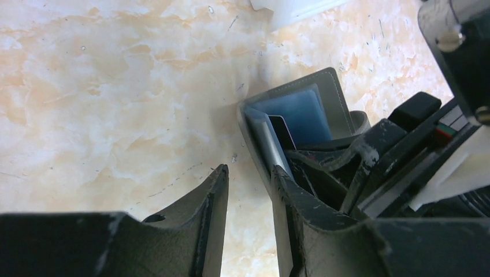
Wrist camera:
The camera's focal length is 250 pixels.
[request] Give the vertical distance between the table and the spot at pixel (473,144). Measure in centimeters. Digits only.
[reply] 17.4
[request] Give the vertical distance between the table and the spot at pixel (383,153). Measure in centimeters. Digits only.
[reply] 14.8
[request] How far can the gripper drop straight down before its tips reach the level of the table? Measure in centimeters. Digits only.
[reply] 7.5
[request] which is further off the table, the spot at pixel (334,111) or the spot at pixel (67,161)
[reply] spot at pixel (334,111)
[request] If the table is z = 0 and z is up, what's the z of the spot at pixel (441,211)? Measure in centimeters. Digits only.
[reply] 15.7
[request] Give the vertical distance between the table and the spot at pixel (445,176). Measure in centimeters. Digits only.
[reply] 16.7
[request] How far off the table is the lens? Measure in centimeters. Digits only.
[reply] 20.2
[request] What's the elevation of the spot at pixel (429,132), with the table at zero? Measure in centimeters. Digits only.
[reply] 15.5
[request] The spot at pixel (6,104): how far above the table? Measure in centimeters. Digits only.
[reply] 0.0
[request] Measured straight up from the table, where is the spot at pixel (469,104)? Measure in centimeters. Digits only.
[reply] 17.6
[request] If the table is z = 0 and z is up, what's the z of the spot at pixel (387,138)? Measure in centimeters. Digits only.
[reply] 14.6
